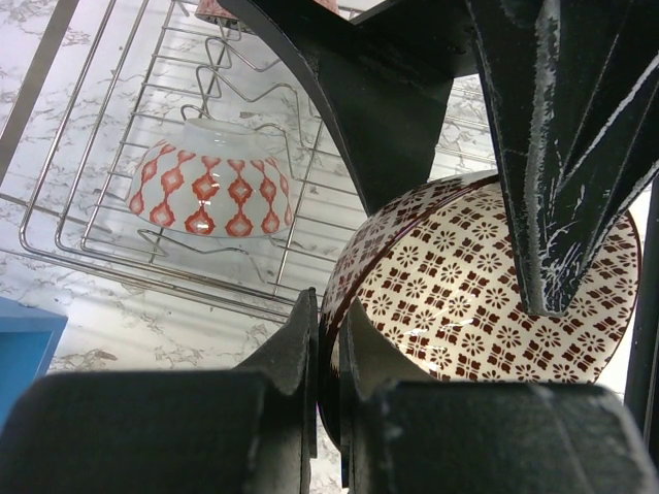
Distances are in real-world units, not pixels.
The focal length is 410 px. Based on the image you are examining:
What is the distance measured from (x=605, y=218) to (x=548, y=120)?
0.038 metres

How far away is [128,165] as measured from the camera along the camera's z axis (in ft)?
1.257

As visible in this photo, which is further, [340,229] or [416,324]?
[340,229]

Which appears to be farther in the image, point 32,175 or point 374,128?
point 32,175

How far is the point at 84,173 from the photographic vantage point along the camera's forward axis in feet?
1.256

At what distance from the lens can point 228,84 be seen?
39.3 cm

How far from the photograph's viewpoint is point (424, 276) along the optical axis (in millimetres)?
167

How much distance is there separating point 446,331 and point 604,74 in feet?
0.383

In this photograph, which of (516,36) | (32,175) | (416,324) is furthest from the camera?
(32,175)

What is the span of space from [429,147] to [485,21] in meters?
0.094

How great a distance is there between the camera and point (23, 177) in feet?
1.259

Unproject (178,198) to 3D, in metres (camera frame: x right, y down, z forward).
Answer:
(-0.090, -0.029, 0.243)

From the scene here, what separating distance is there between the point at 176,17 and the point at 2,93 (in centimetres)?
18.7

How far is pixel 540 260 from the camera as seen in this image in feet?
0.314

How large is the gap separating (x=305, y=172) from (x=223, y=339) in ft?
0.547

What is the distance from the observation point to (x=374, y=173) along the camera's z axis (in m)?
0.159

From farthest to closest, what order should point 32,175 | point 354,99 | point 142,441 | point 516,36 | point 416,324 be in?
1. point 32,175
2. point 416,324
3. point 354,99
4. point 516,36
5. point 142,441

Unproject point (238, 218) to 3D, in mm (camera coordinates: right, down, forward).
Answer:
(-56, -18, 252)

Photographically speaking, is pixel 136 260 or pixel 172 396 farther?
pixel 136 260

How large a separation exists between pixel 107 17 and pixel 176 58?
0.293ft

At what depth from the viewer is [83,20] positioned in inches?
16.32

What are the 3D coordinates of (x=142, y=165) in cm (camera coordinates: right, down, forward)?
(-11.9, -5.2, 25.7)

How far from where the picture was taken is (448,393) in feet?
0.110
